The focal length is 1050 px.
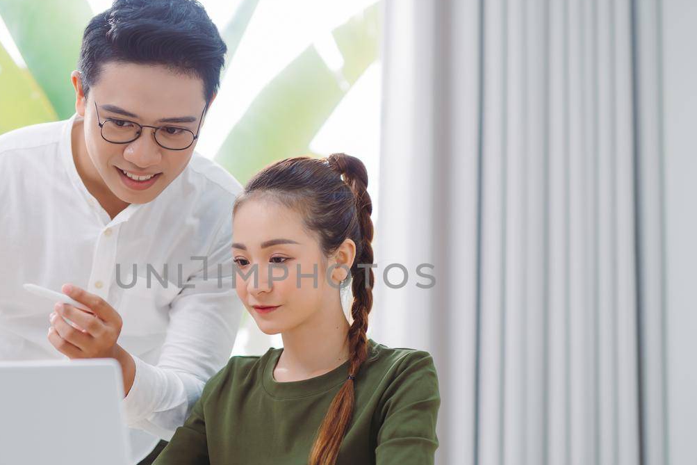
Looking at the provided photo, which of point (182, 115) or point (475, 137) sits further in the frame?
point (475, 137)

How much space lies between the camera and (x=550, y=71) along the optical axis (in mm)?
3143

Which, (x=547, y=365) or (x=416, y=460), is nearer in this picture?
(x=416, y=460)

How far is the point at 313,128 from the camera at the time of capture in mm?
3077

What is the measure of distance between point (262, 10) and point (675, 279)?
144 cm

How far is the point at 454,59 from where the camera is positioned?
10.2ft

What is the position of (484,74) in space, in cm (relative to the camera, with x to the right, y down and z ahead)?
(39, -46, 311)

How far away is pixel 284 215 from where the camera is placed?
153 centimetres

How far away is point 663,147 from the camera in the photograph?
3193mm

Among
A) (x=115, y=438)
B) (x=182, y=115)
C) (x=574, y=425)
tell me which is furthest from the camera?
(x=574, y=425)

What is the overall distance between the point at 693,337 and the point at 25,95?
1.98m

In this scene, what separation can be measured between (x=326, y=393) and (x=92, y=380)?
63 cm

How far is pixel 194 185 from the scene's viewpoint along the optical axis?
1.85m

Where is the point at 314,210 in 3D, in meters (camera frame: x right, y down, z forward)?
(-0.05, -0.03, 1.55)

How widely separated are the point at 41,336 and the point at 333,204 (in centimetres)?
62

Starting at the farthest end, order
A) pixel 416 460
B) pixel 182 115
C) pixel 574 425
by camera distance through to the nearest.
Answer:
1. pixel 574 425
2. pixel 182 115
3. pixel 416 460

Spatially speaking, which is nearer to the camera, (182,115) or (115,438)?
(115,438)

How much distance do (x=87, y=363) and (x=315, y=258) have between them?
0.68m

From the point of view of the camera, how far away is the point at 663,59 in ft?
10.5

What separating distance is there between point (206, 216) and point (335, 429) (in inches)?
23.2

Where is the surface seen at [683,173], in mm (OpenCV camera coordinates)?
(964, -169, 3106)

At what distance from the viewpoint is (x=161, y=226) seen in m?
1.82

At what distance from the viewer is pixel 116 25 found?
1597 millimetres
